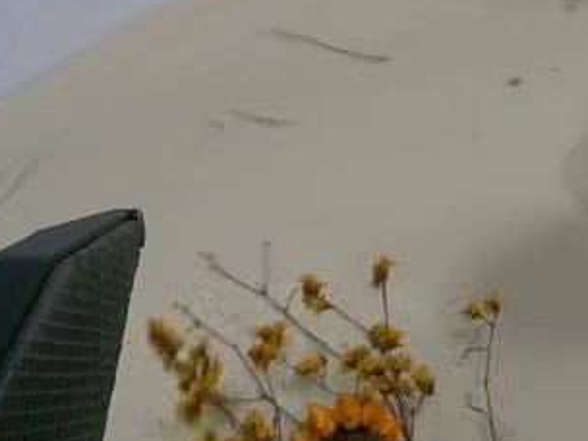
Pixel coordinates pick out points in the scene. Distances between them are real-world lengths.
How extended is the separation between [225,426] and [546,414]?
115mm

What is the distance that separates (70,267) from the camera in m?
0.081

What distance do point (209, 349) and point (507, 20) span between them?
0.299m

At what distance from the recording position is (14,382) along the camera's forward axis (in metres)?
0.068

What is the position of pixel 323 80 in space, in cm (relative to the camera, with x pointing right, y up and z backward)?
(1.9, 9.2, -49.7)

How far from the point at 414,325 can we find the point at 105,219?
0.208 metres

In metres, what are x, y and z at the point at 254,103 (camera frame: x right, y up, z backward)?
(-0.026, 0.077, -0.500)

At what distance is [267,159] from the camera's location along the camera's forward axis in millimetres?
436

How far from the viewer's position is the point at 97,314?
8.9cm

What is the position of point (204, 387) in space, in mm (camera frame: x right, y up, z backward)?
(-30, -55, -256)

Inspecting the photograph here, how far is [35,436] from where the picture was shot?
0.236 feet

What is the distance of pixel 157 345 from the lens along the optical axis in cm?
24.4

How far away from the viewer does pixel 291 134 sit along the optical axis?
450 millimetres

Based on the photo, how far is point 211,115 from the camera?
507 mm

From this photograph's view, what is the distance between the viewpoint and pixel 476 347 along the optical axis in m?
0.275
